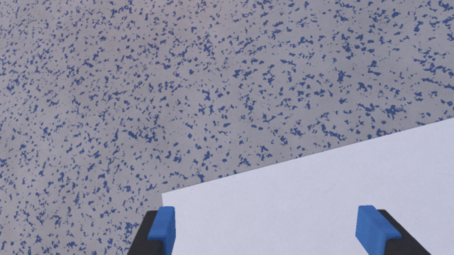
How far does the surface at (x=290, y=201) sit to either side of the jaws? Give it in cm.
To be in line with the surface at (x=290, y=201), the fingertips should slide 3.5 cm to the right.
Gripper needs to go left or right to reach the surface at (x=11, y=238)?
Relative to the gripper, the surface at (x=11, y=238) is on the left.
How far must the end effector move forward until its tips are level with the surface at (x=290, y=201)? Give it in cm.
The approach-axis offset between the TCP and the surface at (x=290, y=201) is 10.9 cm.
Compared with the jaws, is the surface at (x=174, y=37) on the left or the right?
For alignment with the surface at (x=174, y=37), the direction of travel is left.
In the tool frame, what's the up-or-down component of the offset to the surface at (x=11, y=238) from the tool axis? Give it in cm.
On the wrist cam picture, the surface at (x=11, y=238) is away from where the fingers aim, vertically, by 11.3 cm down.
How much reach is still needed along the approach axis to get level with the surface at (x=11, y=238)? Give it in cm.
For the fingertips to be even with the surface at (x=11, y=238), the arm must advance 16.5 cm.
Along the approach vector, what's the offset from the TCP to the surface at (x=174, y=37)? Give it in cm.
The remaining forward travel before the fingers are even with the surface at (x=174, y=37) is 22.1 cm.
